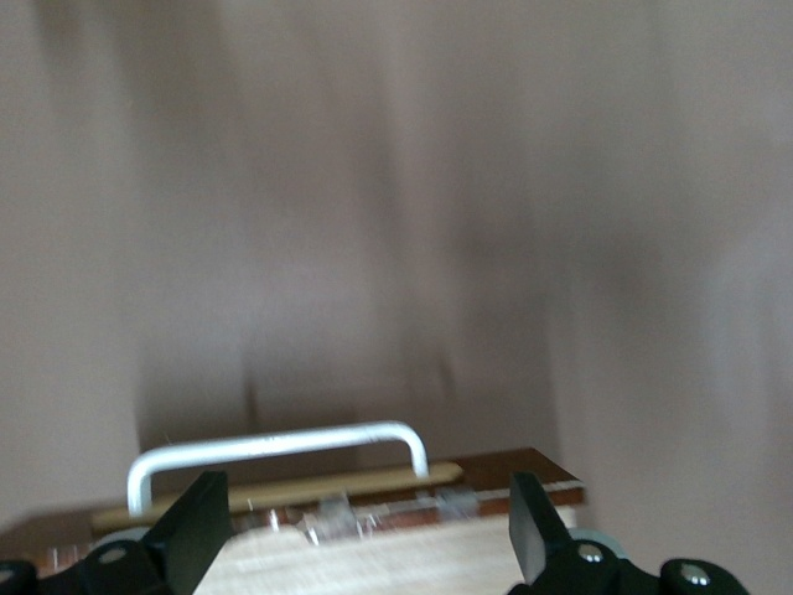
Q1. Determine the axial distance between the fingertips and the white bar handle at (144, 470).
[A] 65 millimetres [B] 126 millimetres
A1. [B]

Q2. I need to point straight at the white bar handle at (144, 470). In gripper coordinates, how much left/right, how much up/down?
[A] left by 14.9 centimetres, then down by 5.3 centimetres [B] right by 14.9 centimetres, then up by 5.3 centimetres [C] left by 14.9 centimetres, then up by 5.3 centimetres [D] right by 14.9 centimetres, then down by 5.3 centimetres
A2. [A]

